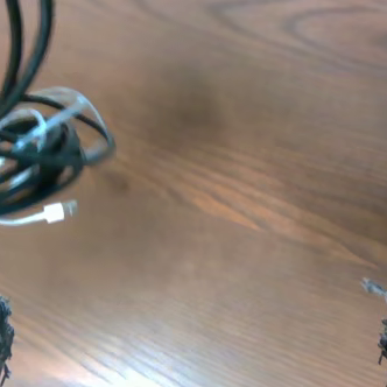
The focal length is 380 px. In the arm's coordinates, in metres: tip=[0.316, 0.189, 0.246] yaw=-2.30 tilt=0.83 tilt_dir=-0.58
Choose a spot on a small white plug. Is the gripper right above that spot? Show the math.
Small white plug: at (61, 212)
Where the gripper would land: (235, 355)
Offset right in the picture ~ -0.177 m
Offset up in the picture ~ 0.140 m
Picture right, in the arm's axes = (cos(yaw), sin(yaw)) = (cos(-2.30), sin(-2.30)) = (-0.666, -0.746)
Picture up, in the arm's axes = (-sin(yaw), cos(yaw)) = (0.746, -0.666)
Move = offset right * picture right + offset up * picture up = -0.177 * (-0.666, -0.746) + 0.140 * (0.746, -0.666) = (0.222, 0.039) m
Target = tip + move = (0.316, 0.189) + (0.222, 0.039) = (0.538, 0.228) m
Length of the move = sqrt(0.222**2 + 0.039**2) = 0.225 m
Lined up (within 0.02 m)? 0.225 >= 0.02, so no
